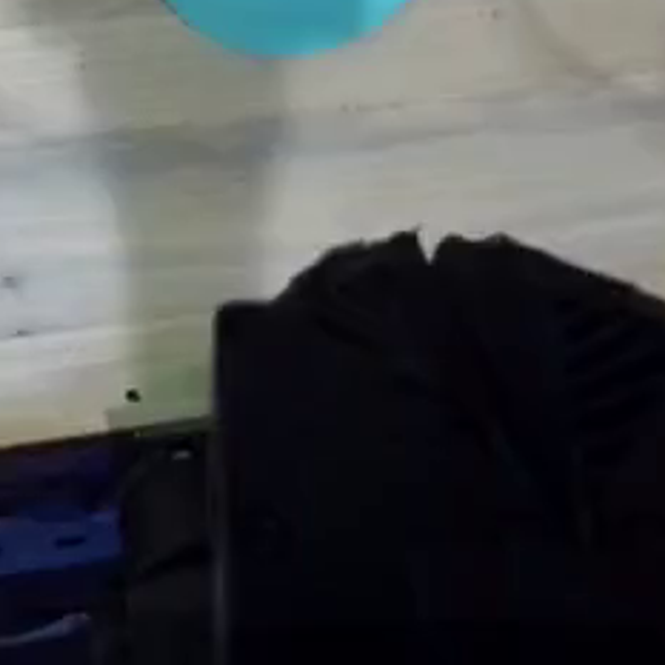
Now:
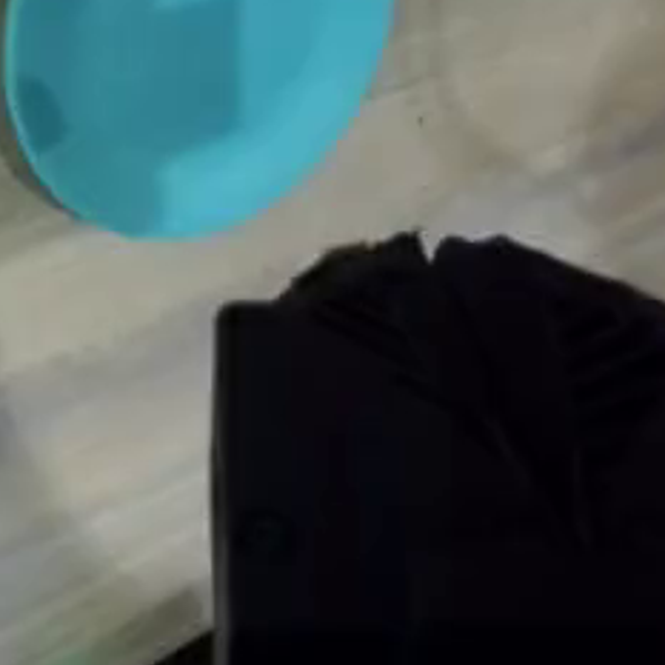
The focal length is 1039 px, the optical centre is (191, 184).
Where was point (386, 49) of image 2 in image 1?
out of view
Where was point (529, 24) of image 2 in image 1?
out of view
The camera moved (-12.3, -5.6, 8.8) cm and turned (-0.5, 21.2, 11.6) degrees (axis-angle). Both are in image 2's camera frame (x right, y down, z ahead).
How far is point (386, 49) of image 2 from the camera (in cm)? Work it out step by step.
In image 1: out of view, so can't triangulate
Depth by eye ≈ 30.7 cm
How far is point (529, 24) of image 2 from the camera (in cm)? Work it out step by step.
In image 1: out of view, so can't triangulate
Depth by eye ≈ 33.9 cm
